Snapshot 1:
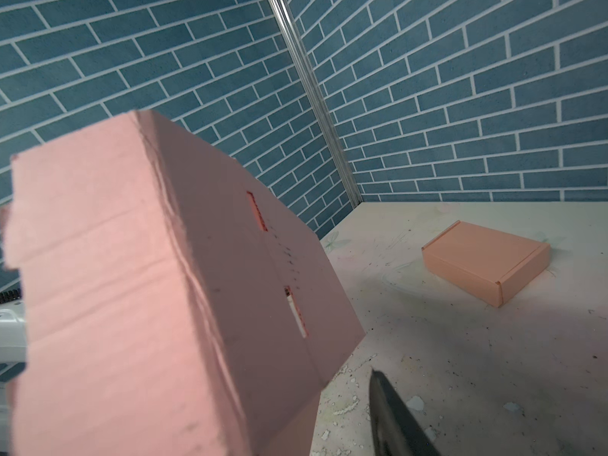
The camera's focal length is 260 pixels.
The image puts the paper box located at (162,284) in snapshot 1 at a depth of 63 mm.
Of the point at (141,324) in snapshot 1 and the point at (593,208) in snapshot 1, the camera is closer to the point at (141,324) in snapshot 1.
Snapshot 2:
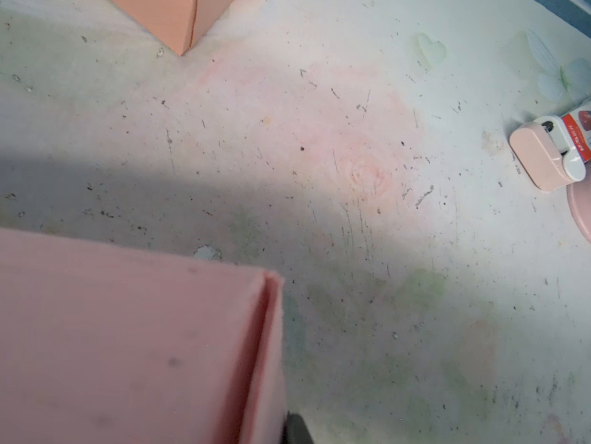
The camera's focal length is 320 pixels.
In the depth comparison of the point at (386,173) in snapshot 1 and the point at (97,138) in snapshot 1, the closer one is the point at (97,138) in snapshot 1.
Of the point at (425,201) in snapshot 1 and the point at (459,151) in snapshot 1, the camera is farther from the point at (425,201) in snapshot 1.
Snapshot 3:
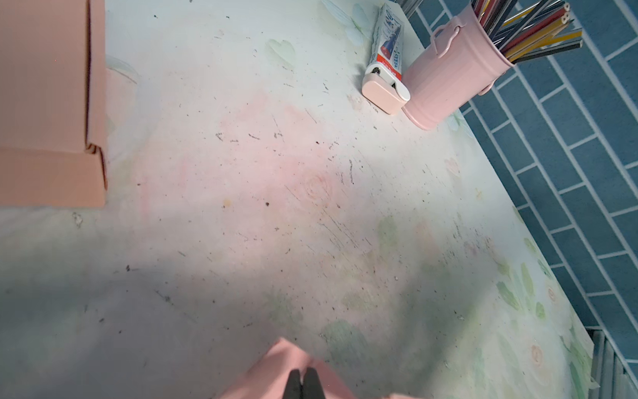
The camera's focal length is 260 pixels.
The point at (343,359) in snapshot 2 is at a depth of 220 mm.
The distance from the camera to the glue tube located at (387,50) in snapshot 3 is 432 mm.
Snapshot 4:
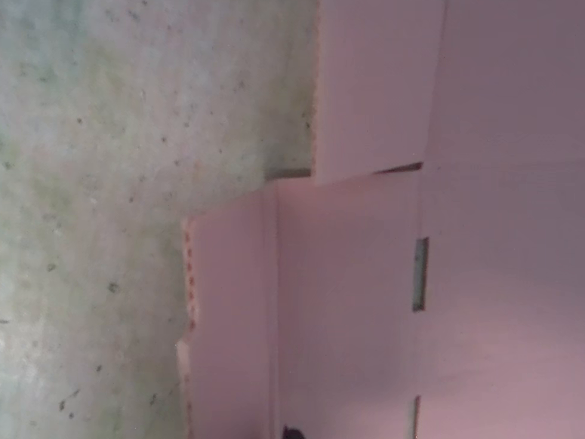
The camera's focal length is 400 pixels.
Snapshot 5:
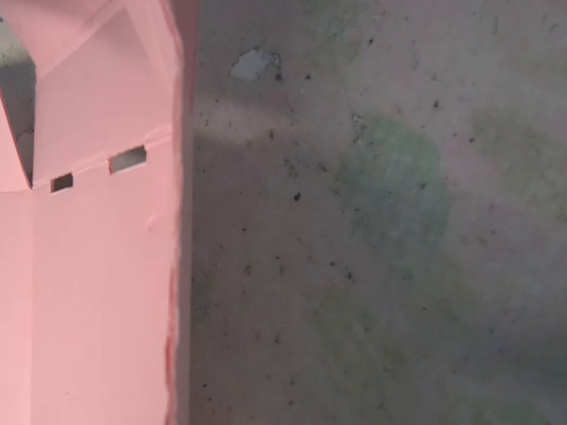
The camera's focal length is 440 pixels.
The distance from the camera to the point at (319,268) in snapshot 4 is 106 mm.
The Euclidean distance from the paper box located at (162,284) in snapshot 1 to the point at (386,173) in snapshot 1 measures 831 mm.
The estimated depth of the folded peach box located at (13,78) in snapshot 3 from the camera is 113 mm.
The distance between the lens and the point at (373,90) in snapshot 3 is 361 mm.
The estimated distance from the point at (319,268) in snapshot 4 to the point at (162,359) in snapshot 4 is 46 mm.
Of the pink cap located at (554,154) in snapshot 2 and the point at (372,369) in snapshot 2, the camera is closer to the point at (372,369) in snapshot 2.
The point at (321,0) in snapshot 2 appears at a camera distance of 305 mm.
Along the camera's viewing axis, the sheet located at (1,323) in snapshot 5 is 152 mm out.
